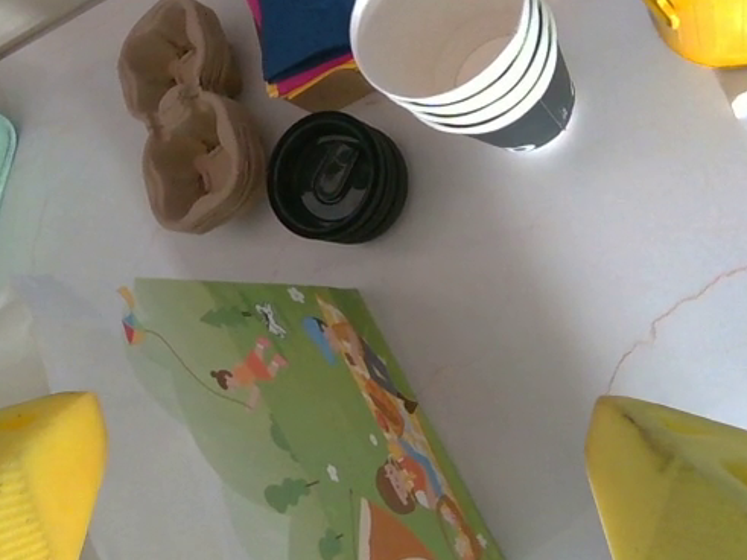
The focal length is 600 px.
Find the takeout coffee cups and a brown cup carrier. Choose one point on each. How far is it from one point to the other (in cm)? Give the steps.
Takeout coffee cups: pixel (463, 37), depth ≈ 35.8 cm
Brown cup carrier: pixel (187, 134), depth ≈ 51.0 cm
Difference in the image plane ≈ 20.7 cm
Depth difference = 51.0 - 35.8 = 15.2 cm
Straight-line distance = sqrt(difference in the image plane^2 + depth difference^2) = sqrt(20.7^2 + 15.2^2) = 25.7 cm
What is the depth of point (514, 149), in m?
0.380
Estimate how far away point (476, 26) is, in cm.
35.2
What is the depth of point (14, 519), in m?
0.071
